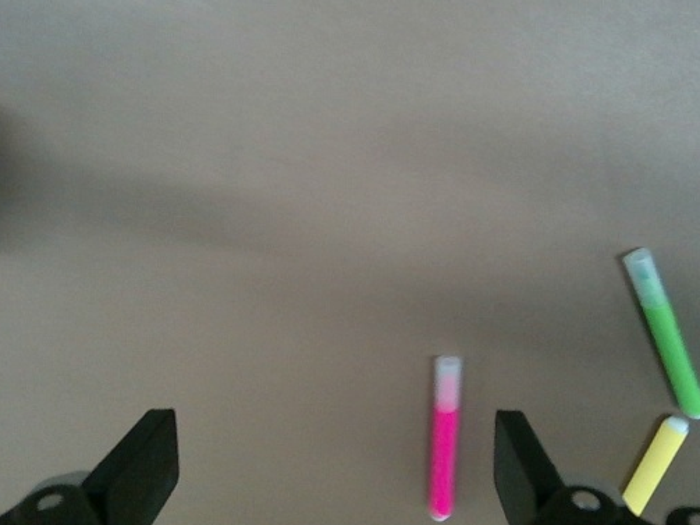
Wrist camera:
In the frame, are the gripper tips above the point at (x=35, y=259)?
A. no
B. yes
A
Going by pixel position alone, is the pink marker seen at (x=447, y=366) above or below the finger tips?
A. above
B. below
A
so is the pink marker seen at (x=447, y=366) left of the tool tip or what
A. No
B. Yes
A
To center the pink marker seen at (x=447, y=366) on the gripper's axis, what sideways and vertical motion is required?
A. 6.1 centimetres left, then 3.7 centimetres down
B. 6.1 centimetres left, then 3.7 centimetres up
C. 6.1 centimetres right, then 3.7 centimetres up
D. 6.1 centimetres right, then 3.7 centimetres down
D
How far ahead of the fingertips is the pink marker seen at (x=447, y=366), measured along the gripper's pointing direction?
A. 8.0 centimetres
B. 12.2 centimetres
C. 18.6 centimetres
C
